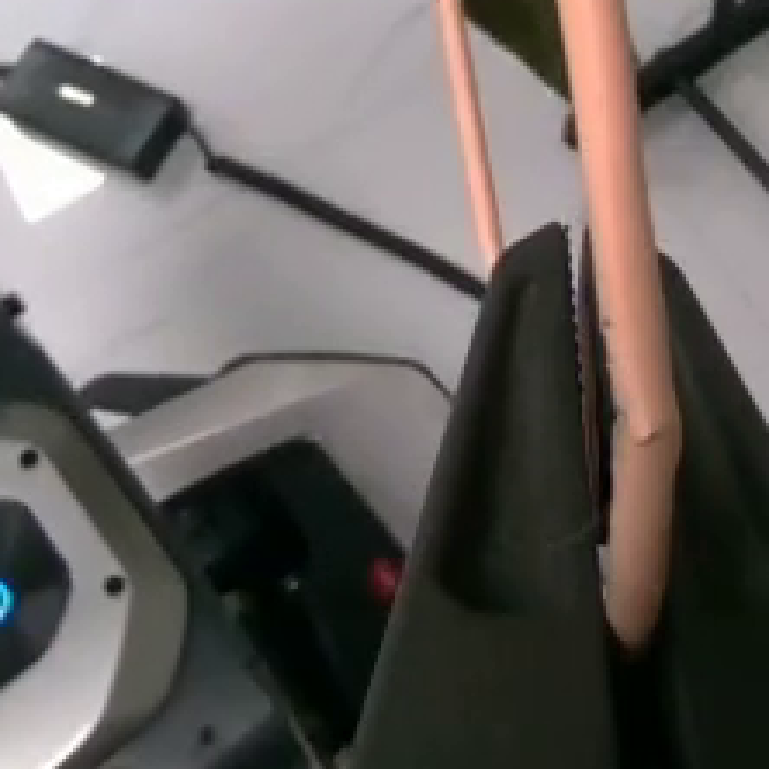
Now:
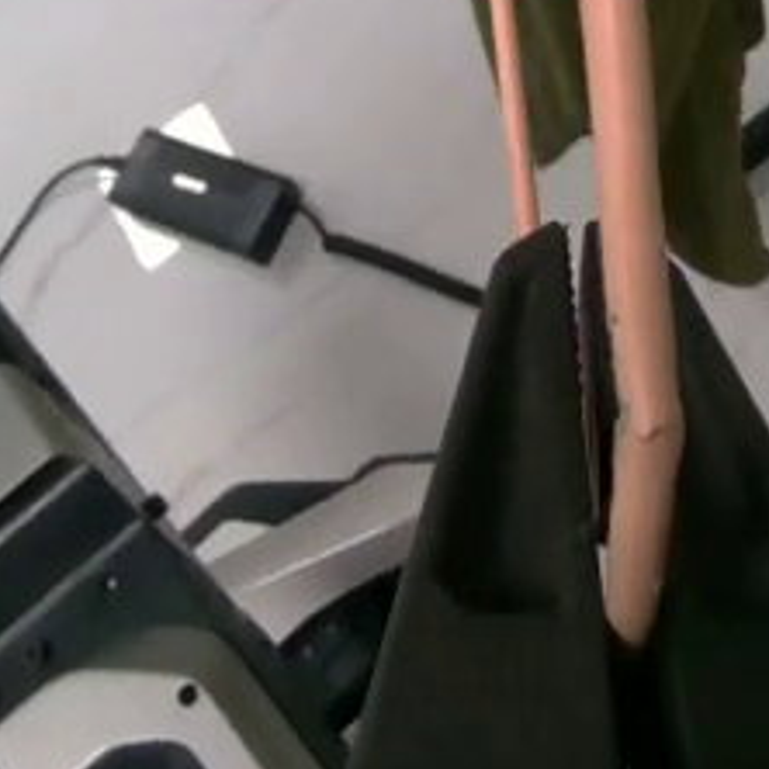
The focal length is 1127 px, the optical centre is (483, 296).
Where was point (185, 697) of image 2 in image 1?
[25, 461]
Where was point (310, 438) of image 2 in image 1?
[181, 345]
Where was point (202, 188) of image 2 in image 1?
[89, 101]
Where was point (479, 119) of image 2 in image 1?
[369, 56]
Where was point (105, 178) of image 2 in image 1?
out of view
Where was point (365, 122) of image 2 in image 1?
[257, 51]
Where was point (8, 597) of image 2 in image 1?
out of view
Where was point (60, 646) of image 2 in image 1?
out of view
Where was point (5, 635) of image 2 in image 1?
out of view
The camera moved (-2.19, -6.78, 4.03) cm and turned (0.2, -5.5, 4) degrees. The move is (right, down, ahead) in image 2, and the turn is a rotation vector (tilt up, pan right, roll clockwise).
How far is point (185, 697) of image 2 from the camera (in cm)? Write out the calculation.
Match in image 1: (25, 461)
Lens distortion: small
With the camera's turn undone = (25, 461) rotated by (-0.2, 5.5, -4) degrees = (159, 486)
Shift in y = 486 - 697 = -211 px
Pixels from centre = 486 - 296 = 190 px
Depth = (focal length * move down - pixels from centre * move ahead) / shift = (1127 * (-6.78) - 190 * 4.03) / (-211) = (-7641.06 - 765.7) / (-211) = -8406.76 / (-211) = 39.8 cm
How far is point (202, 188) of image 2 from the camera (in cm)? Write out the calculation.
Match in image 1: (89, 101)
Lens distortion: small
With the camera's turn undone = (89, 101) rotated by (-0.2, 5.5, -4) degrees = (195, 134)
Shift in y = 134 - 188 = -54 px
Pixels from centre = 134 - 296 = -162 px
Depth = (focal length * move down - pixels from centre * move ahead) / shift = (1127 * (-6.78) - (-162) * 4.03) / (-54) = (-7641.06 - (-652.86)) / (-54) = -6988.2 / (-54) = 129.4 cm
